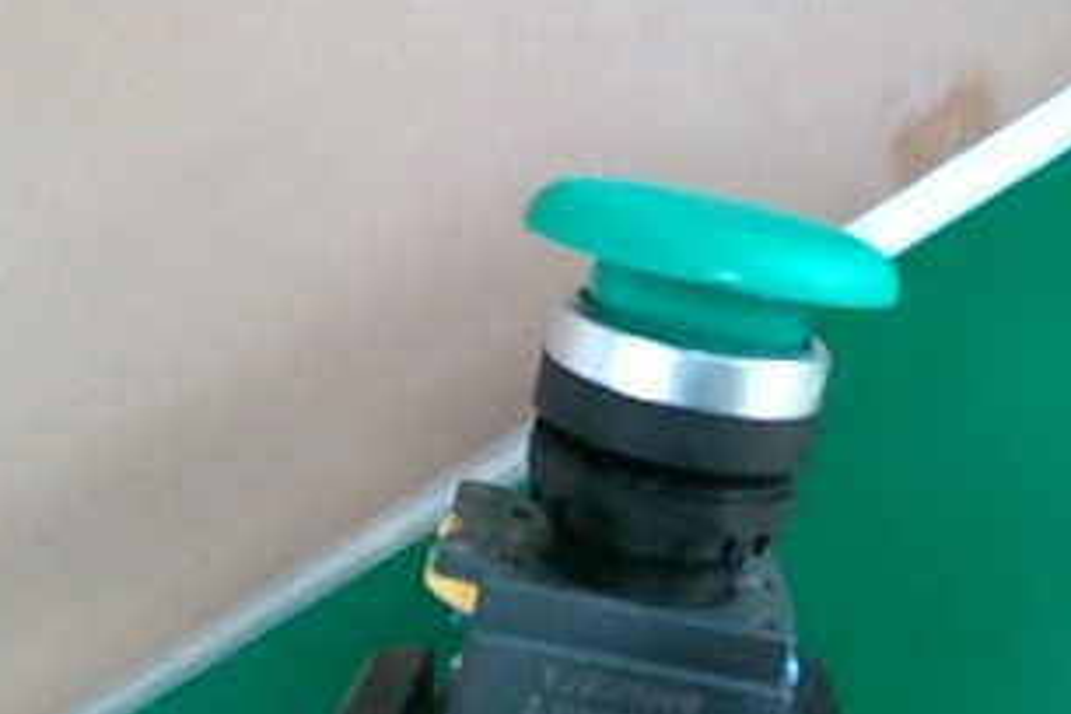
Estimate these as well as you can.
How far should the jaws open to grab the green-capped button?
=> Looks like 1.6 centimeters.
Please tell me the depth of the green-capped button as seen from the camera.
=> Close to 13.7 centimeters.
Report the longest visible dimension of the green-capped button.
=> 3.5 centimeters, roughly.
